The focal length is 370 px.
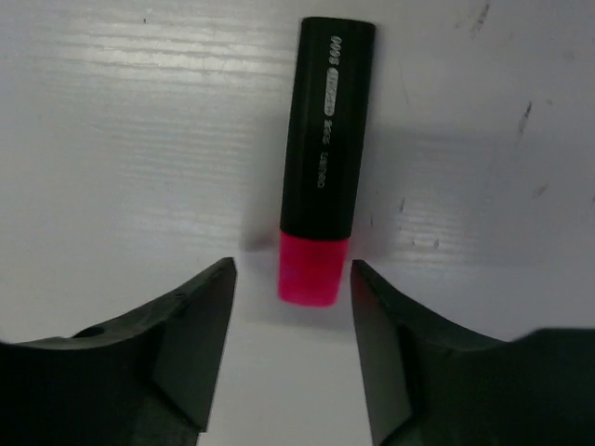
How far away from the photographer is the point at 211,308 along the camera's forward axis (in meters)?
0.12

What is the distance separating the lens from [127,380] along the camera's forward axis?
6.3cm

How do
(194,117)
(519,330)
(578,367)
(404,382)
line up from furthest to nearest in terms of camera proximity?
(519,330)
(194,117)
(404,382)
(578,367)

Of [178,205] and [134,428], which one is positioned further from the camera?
[178,205]

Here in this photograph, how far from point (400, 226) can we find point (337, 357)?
0.08 metres

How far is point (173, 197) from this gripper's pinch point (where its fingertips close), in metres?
0.06

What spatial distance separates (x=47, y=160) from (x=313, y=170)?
11.2 centimetres

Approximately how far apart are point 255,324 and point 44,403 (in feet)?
0.43

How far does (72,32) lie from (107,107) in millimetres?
26

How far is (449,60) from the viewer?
0.392 ft

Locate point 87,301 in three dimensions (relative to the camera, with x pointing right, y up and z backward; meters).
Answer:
(-0.108, -0.040, -0.180)

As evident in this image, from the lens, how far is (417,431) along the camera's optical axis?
0.07 meters

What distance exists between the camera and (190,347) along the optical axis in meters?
0.10

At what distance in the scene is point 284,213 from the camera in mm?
136

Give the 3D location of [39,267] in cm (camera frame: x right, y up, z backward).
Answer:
(-12.8, -2.2, -17.3)

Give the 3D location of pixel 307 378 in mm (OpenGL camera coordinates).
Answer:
(1, -82, -189)

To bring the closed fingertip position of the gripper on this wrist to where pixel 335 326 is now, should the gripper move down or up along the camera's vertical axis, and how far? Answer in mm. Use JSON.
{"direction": "down", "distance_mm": 31}

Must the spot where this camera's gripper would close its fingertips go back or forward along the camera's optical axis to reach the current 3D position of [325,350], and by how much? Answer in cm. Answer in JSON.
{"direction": "forward", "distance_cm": 3.0}

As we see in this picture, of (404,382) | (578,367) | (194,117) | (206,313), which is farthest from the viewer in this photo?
(194,117)

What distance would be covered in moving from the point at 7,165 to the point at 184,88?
0.09 meters

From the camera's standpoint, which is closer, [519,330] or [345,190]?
[345,190]

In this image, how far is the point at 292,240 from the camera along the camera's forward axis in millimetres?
137

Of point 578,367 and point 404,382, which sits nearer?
point 578,367

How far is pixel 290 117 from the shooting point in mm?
124

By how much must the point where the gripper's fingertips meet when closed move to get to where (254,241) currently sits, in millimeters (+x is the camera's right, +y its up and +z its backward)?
(-16, 10, -7)

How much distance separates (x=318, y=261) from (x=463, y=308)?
0.237ft

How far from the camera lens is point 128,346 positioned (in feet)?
0.21
